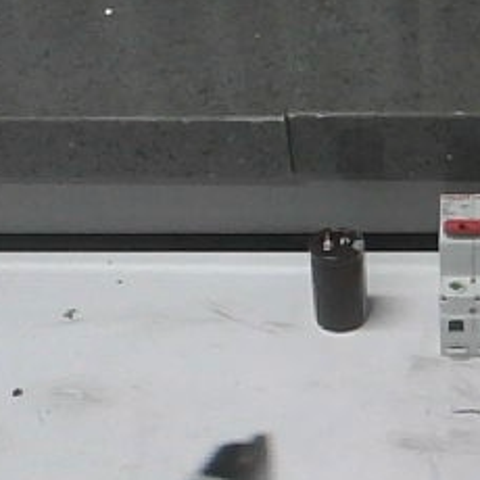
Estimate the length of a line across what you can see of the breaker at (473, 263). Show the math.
Actual span ≈ 8.3 cm
Opposite edges: (473, 195), (473, 353)
Span in the image = 353 − 195 = 158 px
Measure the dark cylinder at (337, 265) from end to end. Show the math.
Actual span ≈ 5.8 cm
Opposite edges: (336, 228), (340, 330)
Span in the image = √((340 − 336)² + (330 − 228)²) = 102 px
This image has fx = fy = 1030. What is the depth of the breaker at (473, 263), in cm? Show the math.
Distance = focal length × actual span / span in the image = 1030 × 8.3 / 158 = 54.1 cm
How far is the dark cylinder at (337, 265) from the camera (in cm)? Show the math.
Distance = focal length × actual span / span in the image = 1030 × 5.8 / 102 = 58.6 cm
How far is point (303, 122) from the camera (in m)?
0.572
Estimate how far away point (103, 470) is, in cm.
49.0
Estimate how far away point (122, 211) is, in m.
0.626
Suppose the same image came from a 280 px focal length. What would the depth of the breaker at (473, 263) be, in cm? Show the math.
Distance = focal length × actual span / span in the image = 280 × 8.3 / 158 = 14.7 cm
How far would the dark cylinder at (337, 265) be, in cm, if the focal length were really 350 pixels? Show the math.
Distance = focal length × actual span / span in the image = 350 × 5.8 / 102 = 19.9 cm
